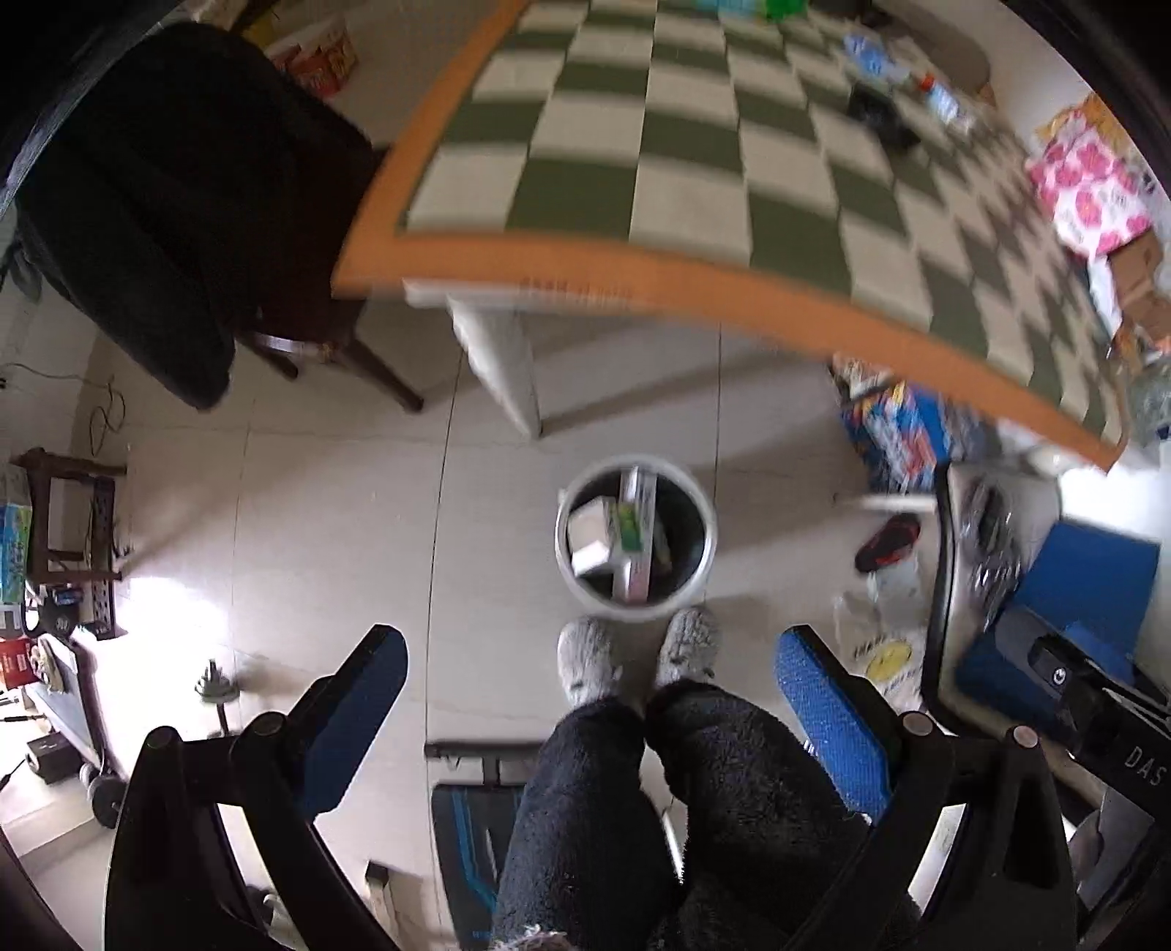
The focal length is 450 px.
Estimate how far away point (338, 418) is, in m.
0.943
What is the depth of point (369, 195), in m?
0.222
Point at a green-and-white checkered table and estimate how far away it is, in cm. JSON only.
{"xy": [585, 270], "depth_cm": 22.4}
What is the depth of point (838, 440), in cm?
98.6
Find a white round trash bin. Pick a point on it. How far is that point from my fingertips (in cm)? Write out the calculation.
Where the fingertips would meet: at (588, 615), depth ≈ 13.1 cm
White round trash bin: at (702, 512), depth ≈ 69.5 cm
Ahead = object depth - fingertip depth = 69.5 - 13.1 = 56.4 cm
Right of the fingertips ≈ 17.8 cm
Down from the fingertips ≈ -1.3 cm
Distance = √(ahead² + right² + down²) = √(56.4² + 17.8² + (-1.3)²) = 59.2 cm
